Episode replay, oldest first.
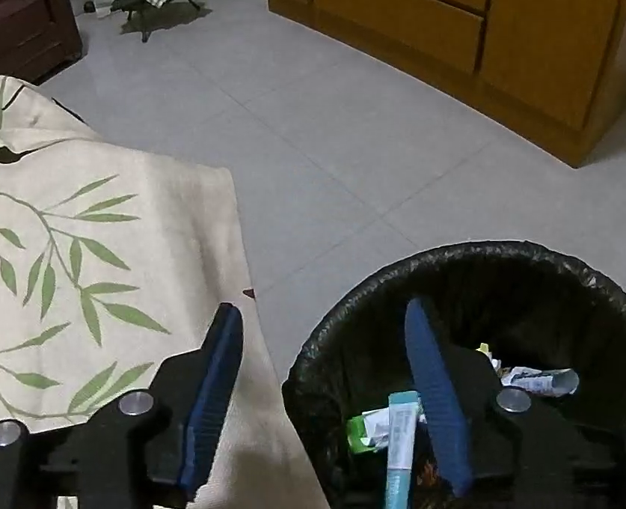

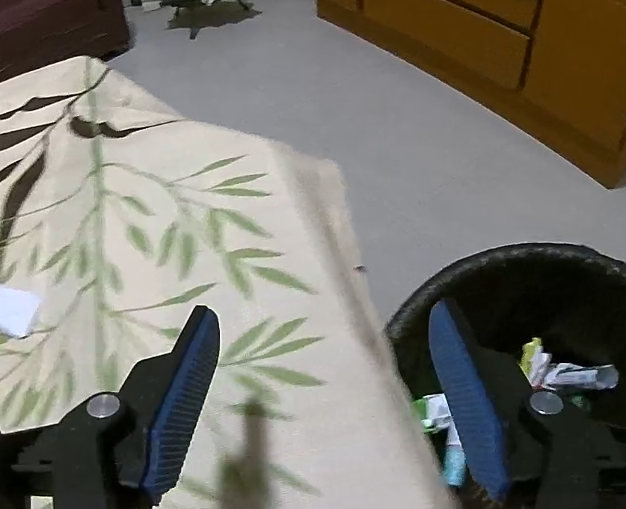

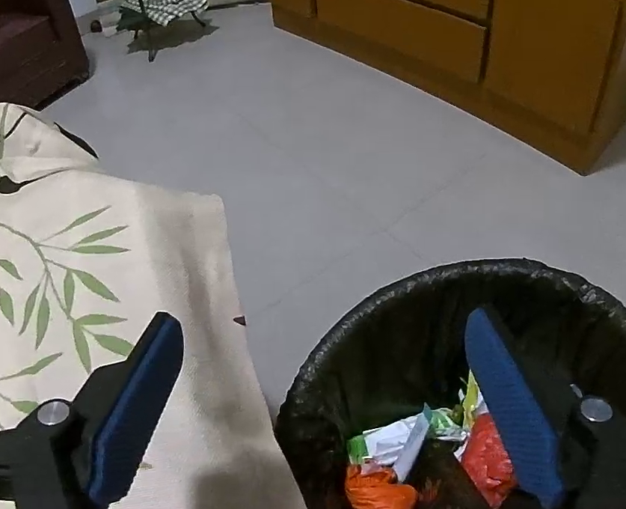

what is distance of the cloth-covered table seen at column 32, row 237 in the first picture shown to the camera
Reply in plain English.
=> The range from the camera to the cloth-covered table seen at column 32, row 237 in the first picture shown is 18.2cm.
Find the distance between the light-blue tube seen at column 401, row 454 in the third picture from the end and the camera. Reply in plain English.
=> The z-distance from the camera to the light-blue tube seen at column 401, row 454 in the third picture from the end is 29.2cm.
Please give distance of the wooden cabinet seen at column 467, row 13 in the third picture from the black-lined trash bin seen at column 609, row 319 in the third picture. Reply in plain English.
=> Measured in 3D, the distance from the wooden cabinet seen at column 467, row 13 in the third picture to the black-lined trash bin seen at column 609, row 319 in the third picture is 101.6cm.
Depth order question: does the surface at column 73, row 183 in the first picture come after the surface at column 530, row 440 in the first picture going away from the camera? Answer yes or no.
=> Yes
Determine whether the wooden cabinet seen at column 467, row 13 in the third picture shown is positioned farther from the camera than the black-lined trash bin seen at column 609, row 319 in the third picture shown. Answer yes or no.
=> Yes
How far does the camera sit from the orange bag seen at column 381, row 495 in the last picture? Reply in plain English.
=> Measured from the camera, the orange bag seen at column 381, row 495 in the last picture is 26.9cm away.
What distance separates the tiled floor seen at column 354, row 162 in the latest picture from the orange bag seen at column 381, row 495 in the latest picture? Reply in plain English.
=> The orange bag seen at column 381, row 495 in the latest picture lies at a distance from the tiled floor seen at column 354, row 162 in the latest picture of about 95.6cm.
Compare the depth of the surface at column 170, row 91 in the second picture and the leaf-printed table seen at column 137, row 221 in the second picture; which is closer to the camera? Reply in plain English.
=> Comparing the surface at column 170, row 91 in the second picture and the leaf-printed table seen at column 137, row 221 in the second picture, the smaller distance from the camera belongs to the leaf-printed table seen at column 137, row 221 in the second picture.
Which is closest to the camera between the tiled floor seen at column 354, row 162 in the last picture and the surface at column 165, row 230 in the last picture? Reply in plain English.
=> For the tiled floor seen at column 354, row 162 in the last picture versus the surface at column 165, row 230 in the last picture, closer to the camera is the surface at column 165, row 230 in the last picture.
